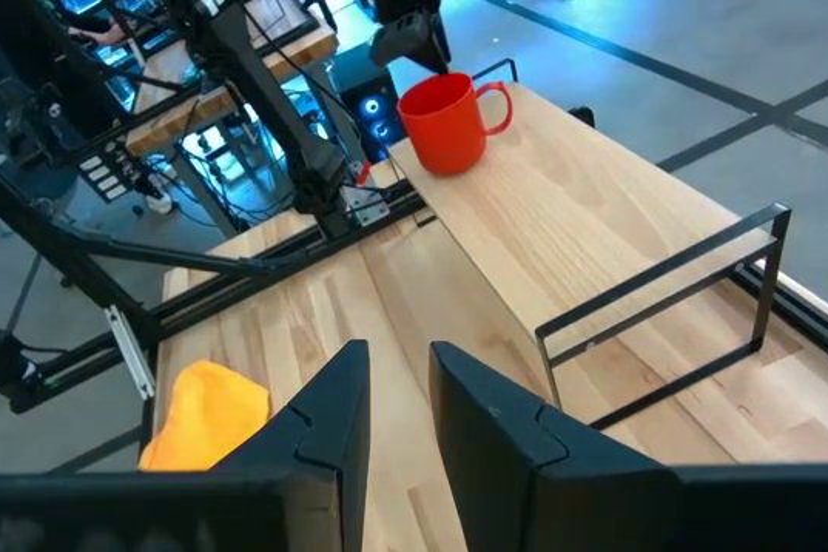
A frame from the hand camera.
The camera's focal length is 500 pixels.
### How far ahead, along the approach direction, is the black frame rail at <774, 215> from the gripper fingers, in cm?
25.9 cm

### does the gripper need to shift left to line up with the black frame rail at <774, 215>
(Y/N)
N

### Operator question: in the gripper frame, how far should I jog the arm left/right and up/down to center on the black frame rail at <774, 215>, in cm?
28.9 cm right; 3.0 cm down

